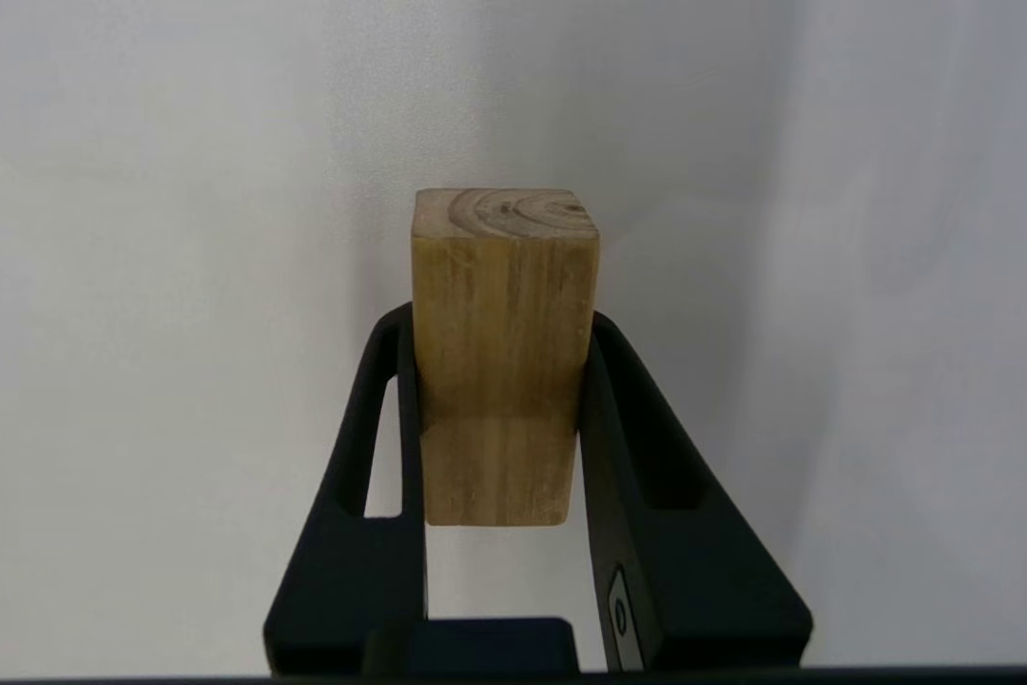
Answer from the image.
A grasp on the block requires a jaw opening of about 3.0 cm.
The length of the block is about 6.6 cm.
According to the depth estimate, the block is 10.5 cm from the camera.
